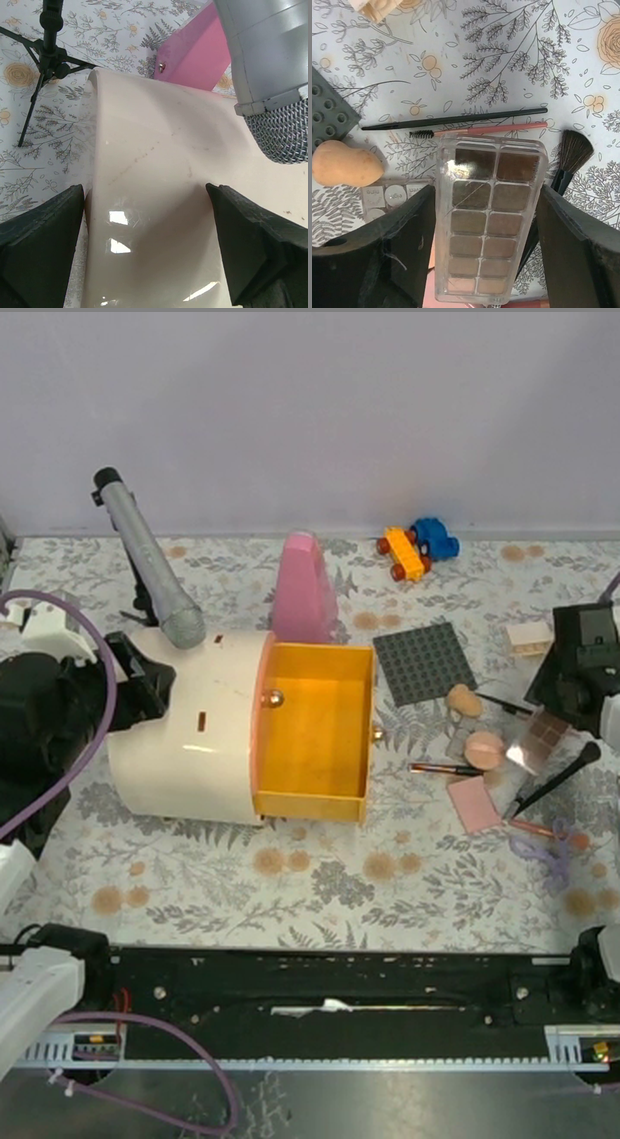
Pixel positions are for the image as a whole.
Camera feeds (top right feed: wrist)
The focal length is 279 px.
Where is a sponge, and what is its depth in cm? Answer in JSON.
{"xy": [346, 165], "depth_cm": 22.1}
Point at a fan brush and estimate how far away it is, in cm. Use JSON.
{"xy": [571, 156], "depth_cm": 23.1}
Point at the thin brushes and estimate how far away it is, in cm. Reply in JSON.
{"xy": [457, 118], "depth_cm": 23.5}
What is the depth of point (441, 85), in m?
0.236
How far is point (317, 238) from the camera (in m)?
0.270
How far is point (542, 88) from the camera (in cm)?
22.9
